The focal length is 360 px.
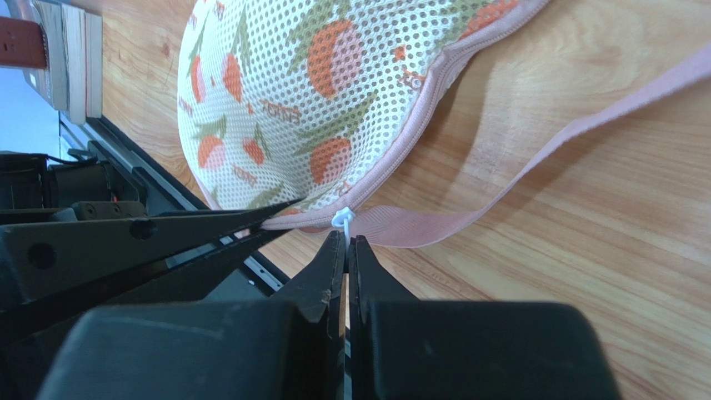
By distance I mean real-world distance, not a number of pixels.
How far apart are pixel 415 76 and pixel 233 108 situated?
10.4 cm

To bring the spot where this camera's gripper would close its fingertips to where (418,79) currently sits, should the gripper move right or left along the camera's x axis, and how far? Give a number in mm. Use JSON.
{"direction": "right", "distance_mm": 28}

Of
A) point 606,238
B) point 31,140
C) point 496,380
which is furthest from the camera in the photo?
point 31,140

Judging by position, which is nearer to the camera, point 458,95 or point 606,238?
point 606,238

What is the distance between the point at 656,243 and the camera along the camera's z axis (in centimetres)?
11.8

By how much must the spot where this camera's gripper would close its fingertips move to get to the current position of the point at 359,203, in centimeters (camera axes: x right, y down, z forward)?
(0.4, -1.5, 1.0)

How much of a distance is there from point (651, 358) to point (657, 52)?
0.102 meters

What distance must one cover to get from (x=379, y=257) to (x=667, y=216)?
0.122 meters

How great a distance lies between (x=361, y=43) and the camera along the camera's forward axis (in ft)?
0.495

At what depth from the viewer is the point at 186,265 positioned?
13.9cm

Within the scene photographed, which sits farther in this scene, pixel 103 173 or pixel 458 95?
pixel 103 173

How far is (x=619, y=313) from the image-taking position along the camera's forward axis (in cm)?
12.7

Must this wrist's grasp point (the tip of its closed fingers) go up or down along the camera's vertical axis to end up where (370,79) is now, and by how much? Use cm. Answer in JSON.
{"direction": "up", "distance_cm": 6.9}

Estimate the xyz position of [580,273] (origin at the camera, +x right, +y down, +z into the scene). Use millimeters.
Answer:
(87, 28, 134)

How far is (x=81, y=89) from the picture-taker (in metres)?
0.468

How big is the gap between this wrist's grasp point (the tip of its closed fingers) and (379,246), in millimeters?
49

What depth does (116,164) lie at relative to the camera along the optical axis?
0.448 m

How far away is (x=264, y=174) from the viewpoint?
0.658ft

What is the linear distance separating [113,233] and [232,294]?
0.191 meters

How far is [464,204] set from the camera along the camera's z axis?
16.1 cm

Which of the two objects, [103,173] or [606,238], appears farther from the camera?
[103,173]

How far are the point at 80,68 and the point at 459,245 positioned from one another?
532 mm

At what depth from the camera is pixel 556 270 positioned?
0.456ft

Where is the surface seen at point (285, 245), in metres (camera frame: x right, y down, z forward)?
(-0.046, 0.033, 0.250)

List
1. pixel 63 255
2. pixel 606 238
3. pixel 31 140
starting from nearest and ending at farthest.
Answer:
pixel 63 255 → pixel 606 238 → pixel 31 140

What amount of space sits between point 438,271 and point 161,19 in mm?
350

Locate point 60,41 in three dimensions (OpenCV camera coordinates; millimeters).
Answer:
(-368, -199, 449)
